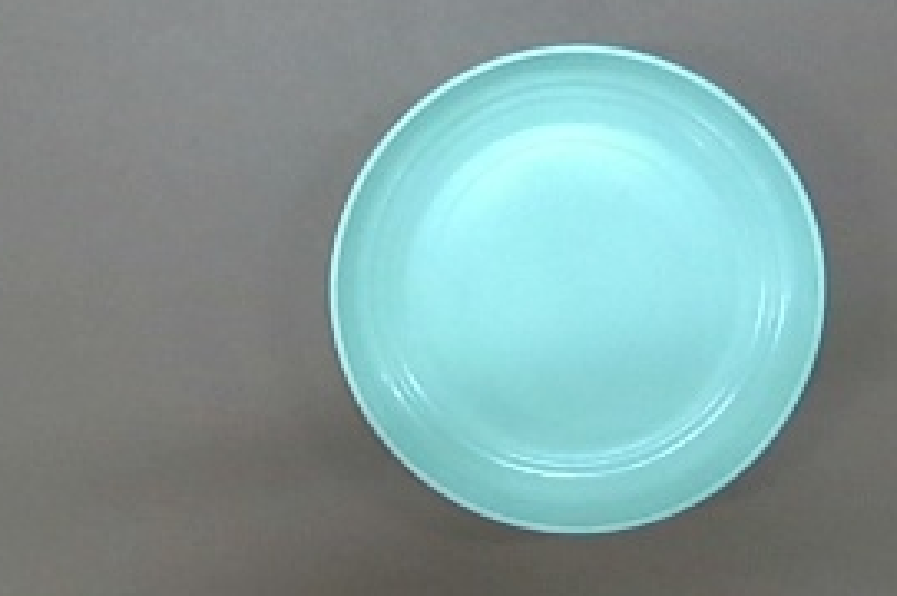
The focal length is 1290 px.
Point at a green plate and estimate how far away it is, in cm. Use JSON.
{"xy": [577, 259], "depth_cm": 53.2}
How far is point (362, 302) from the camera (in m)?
0.522
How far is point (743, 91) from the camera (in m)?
0.530
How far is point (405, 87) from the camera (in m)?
0.535
